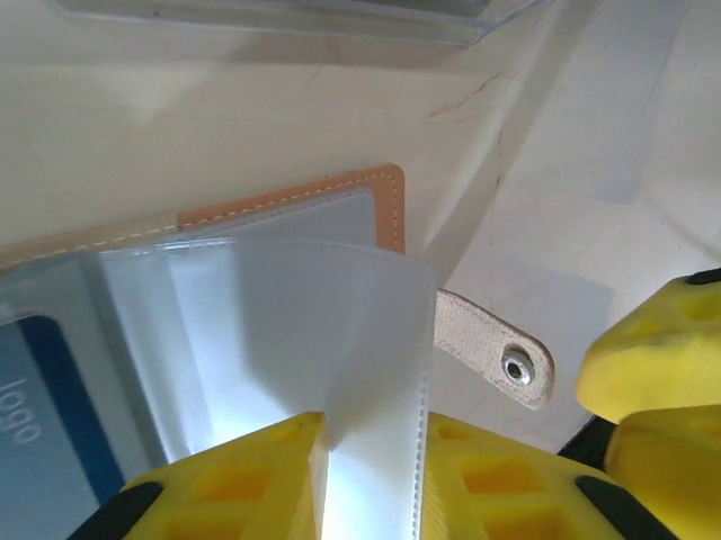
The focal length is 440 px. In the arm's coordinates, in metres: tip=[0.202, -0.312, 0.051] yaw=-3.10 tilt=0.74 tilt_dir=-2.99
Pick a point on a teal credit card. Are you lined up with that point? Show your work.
Teal credit card: pixel (59, 466)
Where the gripper would land, going straight down: (368, 433)
Error right in the picture ≈ -0.051 m
Error up in the picture ≈ 0.008 m (measured parallel to the ground, though from here the point appears below the landing spot)
Picture right, in the arm's axes = (cos(yaw), sin(yaw)) = (cos(-3.10), sin(-3.10)) = (-0.999, -0.042)
Picture up, in the arm's axes = (-sin(yaw), cos(yaw)) = (0.042, -0.999)
Move = error right × picture right + error up × picture up = -0.051 × (-0.999, -0.042) + 0.008 × (0.042, -0.999) = (0.051, -0.006) m
Goal = tip + move = (0.202, -0.312) + (0.051, -0.006) = (0.253, -0.318) m
Length of the move = √(0.051² + (-0.006)²) = 0.051 m
Lined up (within 0.02 m)? 0.051 ≥ 0.02, so no
